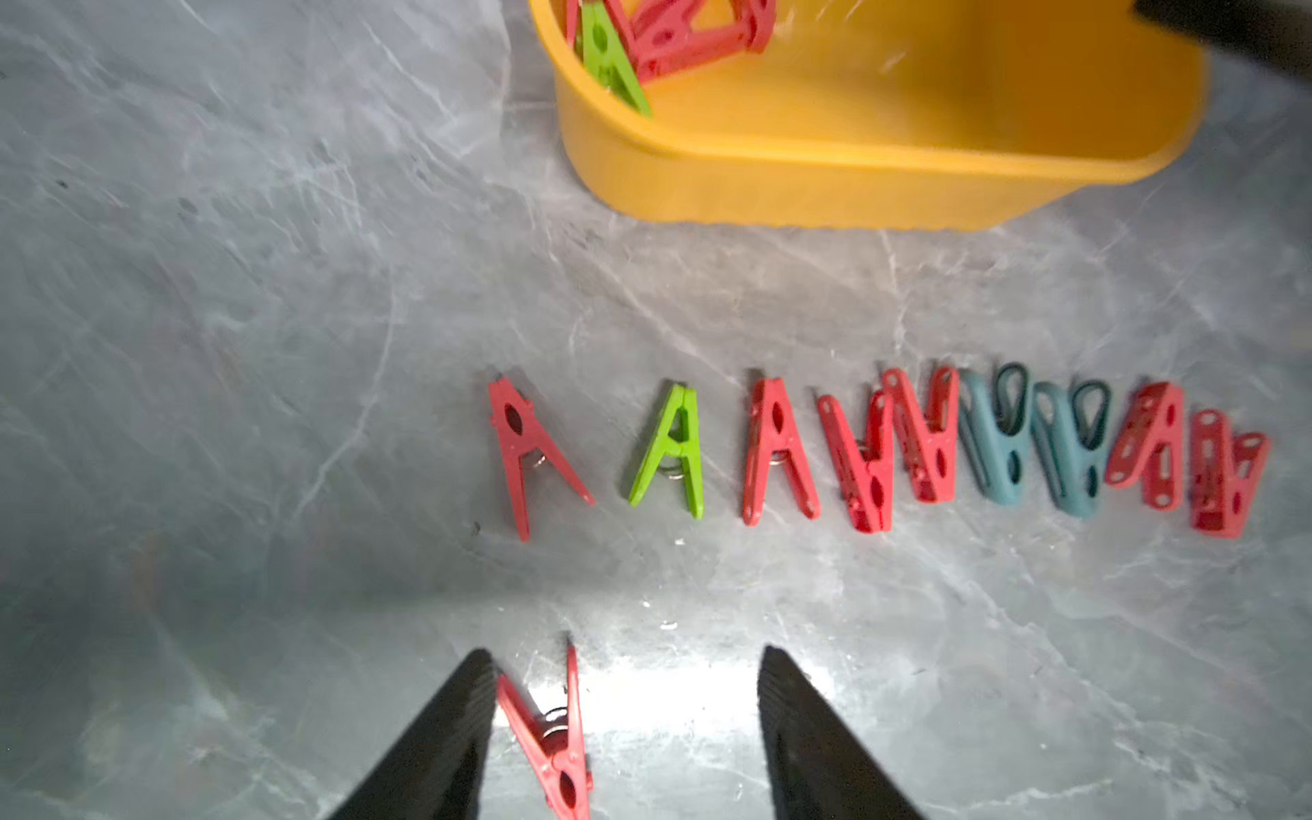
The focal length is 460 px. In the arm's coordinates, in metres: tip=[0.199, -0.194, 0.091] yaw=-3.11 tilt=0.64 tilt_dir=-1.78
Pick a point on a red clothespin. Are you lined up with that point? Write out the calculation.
Red clothespin: at (521, 436)
Spot straight below the gripper: (596, 586)
Gap right in the image ≈ -0.029 m
Gap up in the image ≈ 0.052 m
Image right, in the arm's axes = (cos(yaw), sin(yaw)) = (cos(-3.11), sin(-3.11)) = (-1.000, -0.032)
Image up, in the arm's axes = (-sin(yaw), cos(yaw)) = (0.032, -1.000)
Move = gap right × image right + gap up × image up = -0.029 × (-1.000, -0.032) + 0.052 × (0.032, -1.000) = (0.031, -0.051) m
Goal = tip + move = (0.199, -0.194) + (0.031, -0.051) = (0.230, -0.245) m
Distance to move = √(0.031² + (-0.051)²) = 0.060 m
Lined up (within 0.02 m)? 0.060 ≥ 0.02, so no
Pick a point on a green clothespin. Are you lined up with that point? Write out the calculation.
Green clothespin: at (680, 402)
Spot straight below the gripper: (596, 586)
Gap right in the image ≈ 0.032 m
Gap up in the image ≈ 0.066 m
Image right, in the arm's axes = (cos(yaw), sin(yaw)) = (cos(-3.11), sin(-3.11)) = (-1.000, -0.032)
Image up, in the arm's axes = (-sin(yaw), cos(yaw)) = (0.032, -1.000)
Move = gap right × image right + gap up × image up = 0.032 × (-1.000, -0.032) + 0.066 × (0.032, -1.000) = (-0.030, -0.067) m
Goal = tip + move = (0.199, -0.194) + (-0.030, -0.067) = (0.169, -0.261) m
Distance to move = √((-0.030)² + (-0.067)²) = 0.073 m
Lined up (within 0.02 m)? 0.073 ≥ 0.02, so no
